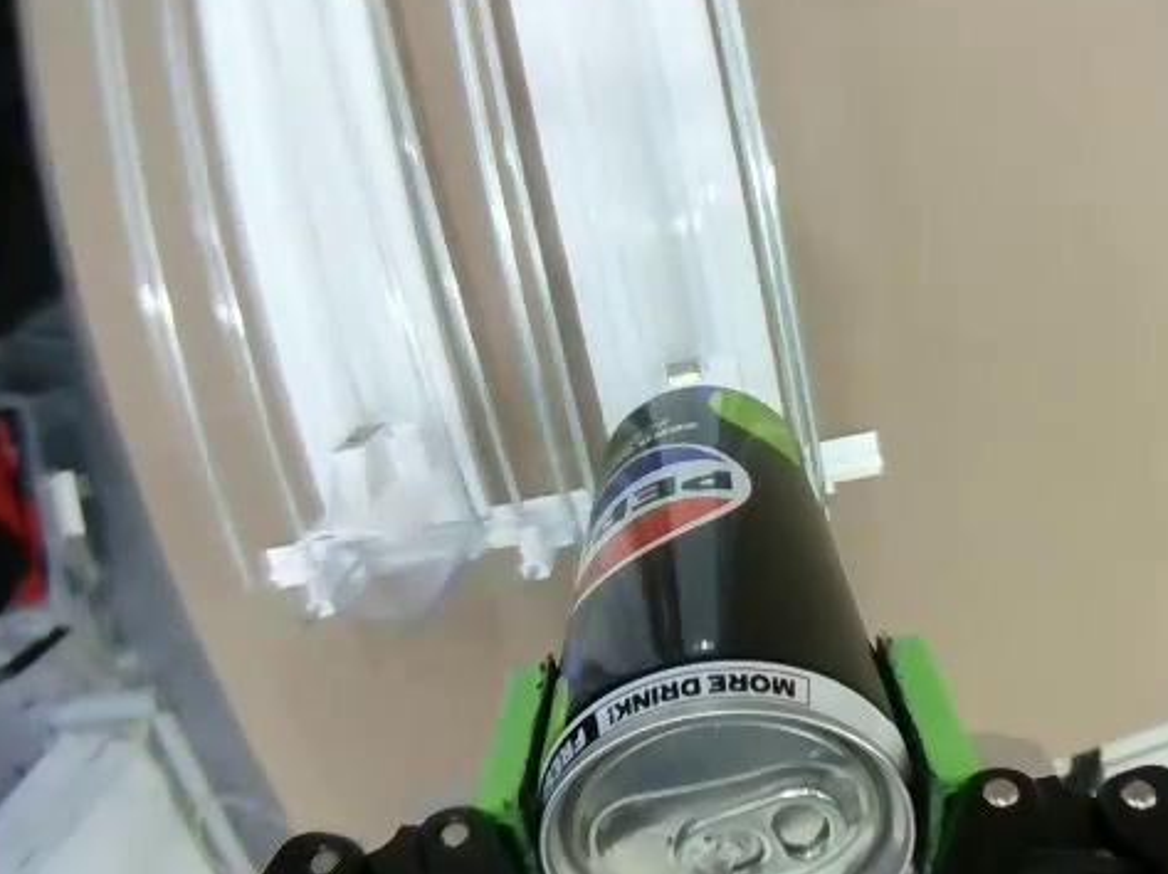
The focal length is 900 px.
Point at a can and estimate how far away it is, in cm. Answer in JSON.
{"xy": [719, 653], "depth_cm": 11.2}
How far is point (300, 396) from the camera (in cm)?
32.2
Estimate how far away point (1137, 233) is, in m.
0.32
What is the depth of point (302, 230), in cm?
30.5
